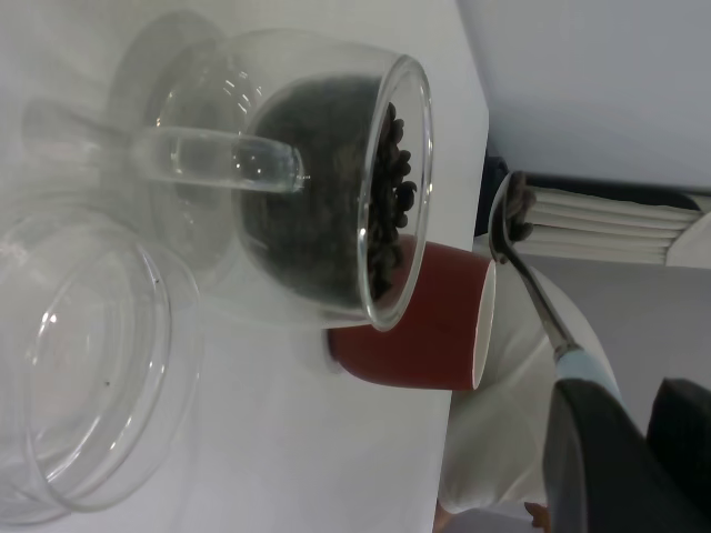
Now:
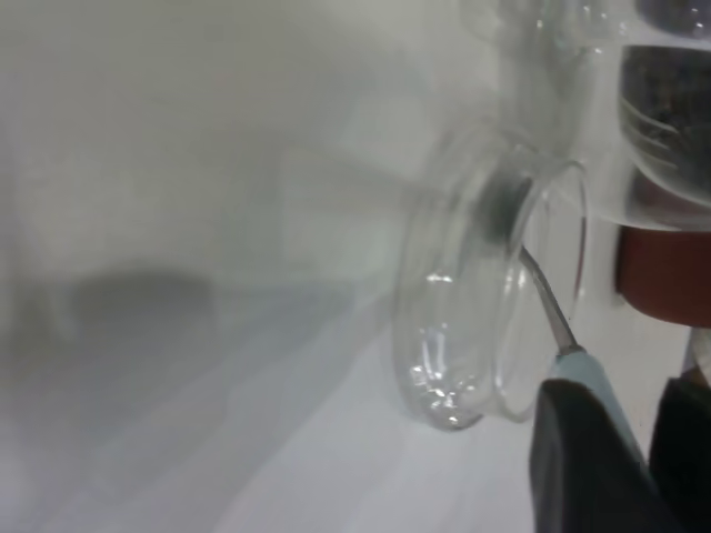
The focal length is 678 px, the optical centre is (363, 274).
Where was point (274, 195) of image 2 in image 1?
out of view
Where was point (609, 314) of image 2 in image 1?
[327, 381]
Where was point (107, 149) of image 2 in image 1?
out of view
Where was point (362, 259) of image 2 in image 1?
out of view
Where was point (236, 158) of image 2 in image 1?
out of view
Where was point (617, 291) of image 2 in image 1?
[334, 359]
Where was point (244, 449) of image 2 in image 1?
out of view
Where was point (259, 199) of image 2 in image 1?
out of view
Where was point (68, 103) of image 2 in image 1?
out of view
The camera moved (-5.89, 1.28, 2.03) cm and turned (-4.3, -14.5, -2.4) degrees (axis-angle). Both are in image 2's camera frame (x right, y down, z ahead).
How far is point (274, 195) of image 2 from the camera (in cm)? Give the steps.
Match in image 1: out of view, so can't triangulate
Depth by eye ≈ 12.2 cm
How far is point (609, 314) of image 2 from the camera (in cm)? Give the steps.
Match in image 1: (327, 381)
Lens distortion: small
Without the rotation = (327, 381) rotated by (4.3, 14.5, 2.4) degrees = (497, 333)
Shift in x = 497 - 609 = -112 px
Pixels from centre = 497 - 363 = 134 px
Depth = (focal length · move right - pixels from centre · move ahead) / shift = (678 · (-5.89) - 134 · 2.03) / (-112) = (-3993.42 - 272.02) / (-112) = -4265.44 / (-112) = 38.1 cm
